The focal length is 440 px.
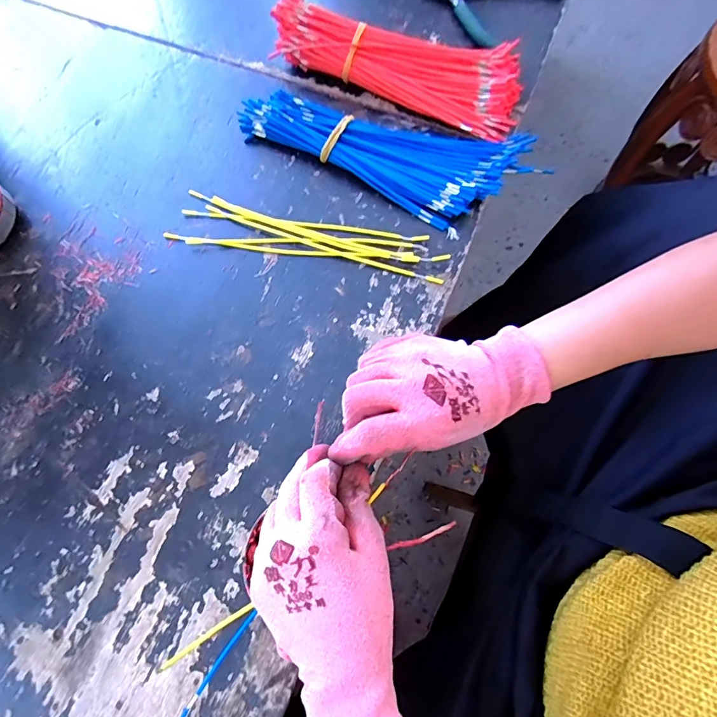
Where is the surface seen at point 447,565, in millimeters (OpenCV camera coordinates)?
(166, 392, 819)

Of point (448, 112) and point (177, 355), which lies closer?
point (177, 355)

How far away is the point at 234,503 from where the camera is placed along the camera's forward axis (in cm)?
32.2

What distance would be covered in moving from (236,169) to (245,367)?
0.206 metres

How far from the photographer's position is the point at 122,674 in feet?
0.918

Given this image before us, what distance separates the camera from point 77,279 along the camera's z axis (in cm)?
39.1

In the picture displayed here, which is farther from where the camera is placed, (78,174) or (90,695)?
(78,174)

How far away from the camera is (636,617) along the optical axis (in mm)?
322

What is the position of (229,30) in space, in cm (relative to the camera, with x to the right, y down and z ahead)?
(-14.6, -36.3, 50.1)

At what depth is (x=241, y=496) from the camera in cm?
32.4

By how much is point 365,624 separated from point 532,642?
0.219 m

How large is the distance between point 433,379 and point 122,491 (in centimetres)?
25.3

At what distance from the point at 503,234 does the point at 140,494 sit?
0.982 meters

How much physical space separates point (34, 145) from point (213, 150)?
0.191 metres

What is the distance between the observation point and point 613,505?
395 millimetres

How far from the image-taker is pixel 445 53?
1.468ft

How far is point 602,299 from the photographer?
12.06 inches

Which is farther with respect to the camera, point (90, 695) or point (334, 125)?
point (334, 125)

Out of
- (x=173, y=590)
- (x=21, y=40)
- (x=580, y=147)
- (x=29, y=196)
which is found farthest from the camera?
(x=580, y=147)

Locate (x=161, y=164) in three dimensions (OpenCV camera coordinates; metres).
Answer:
(-0.198, -0.192, 0.437)

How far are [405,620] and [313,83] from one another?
32.83 inches

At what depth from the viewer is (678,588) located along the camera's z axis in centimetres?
30.0

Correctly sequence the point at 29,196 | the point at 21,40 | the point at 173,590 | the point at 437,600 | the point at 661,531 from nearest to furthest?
the point at 173,590
the point at 661,531
the point at 29,196
the point at 21,40
the point at 437,600
